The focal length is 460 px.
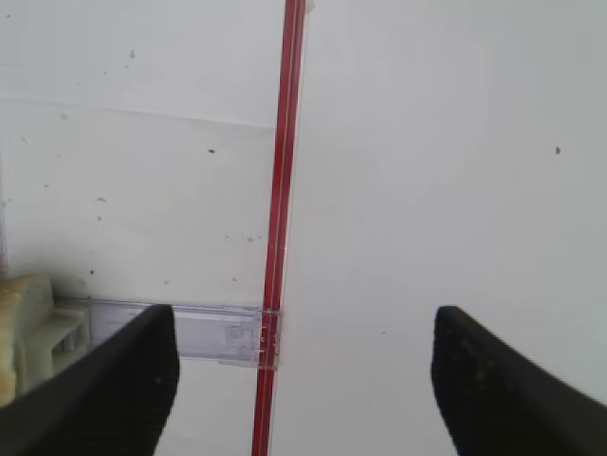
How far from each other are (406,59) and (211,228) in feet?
0.473

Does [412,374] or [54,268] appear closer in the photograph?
[54,268]

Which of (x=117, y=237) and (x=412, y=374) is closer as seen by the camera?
(x=117, y=237)

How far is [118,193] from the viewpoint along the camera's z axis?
26.5 cm

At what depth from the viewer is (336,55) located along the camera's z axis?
24.9 cm

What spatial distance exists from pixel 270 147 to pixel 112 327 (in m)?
0.147

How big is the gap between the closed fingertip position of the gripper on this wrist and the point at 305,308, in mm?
167

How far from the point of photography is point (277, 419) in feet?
0.992

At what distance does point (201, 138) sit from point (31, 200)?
0.104 m

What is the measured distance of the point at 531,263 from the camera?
0.279m

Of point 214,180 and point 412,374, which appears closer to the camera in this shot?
point 214,180

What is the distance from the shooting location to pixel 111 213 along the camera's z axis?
0.268 metres

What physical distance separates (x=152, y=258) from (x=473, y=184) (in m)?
0.192

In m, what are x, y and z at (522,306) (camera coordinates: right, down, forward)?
(0.132, 0.057, 0.286)

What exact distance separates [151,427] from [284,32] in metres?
0.203

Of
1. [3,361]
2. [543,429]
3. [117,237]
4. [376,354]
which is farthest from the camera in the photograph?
[376,354]

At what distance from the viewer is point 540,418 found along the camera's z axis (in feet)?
0.233

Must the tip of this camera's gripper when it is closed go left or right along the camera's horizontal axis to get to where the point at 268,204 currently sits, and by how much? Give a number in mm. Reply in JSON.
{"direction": "left", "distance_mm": 21}

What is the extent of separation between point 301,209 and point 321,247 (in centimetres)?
2.6

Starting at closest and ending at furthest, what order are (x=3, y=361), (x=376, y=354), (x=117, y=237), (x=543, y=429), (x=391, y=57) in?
(x=543, y=429), (x=3, y=361), (x=391, y=57), (x=117, y=237), (x=376, y=354)

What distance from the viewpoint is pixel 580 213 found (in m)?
0.272

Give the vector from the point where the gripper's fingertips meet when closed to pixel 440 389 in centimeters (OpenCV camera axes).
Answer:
(3.3, 1.0, -0.6)

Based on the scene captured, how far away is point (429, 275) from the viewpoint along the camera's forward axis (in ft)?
0.919

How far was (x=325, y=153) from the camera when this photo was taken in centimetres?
26.1

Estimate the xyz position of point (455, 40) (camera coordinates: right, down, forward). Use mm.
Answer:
(79, -92, 248)

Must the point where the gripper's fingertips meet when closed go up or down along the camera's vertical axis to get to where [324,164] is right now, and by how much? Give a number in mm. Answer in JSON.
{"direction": "up", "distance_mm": 61}

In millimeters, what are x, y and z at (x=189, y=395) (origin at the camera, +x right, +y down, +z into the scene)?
(-75, 116, 297)
